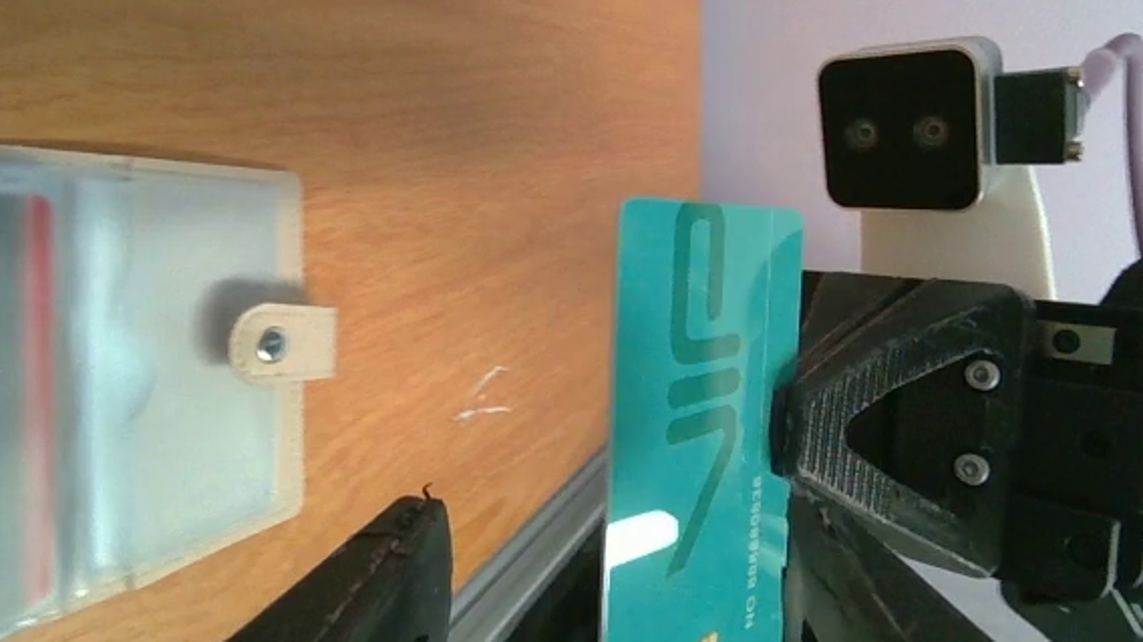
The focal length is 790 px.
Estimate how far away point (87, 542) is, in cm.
17.5
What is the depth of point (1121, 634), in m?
0.251
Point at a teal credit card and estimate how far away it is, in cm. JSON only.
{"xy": [709, 272], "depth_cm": 11.9}
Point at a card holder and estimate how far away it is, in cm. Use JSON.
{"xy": [149, 343], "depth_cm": 18.8}
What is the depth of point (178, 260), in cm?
19.5
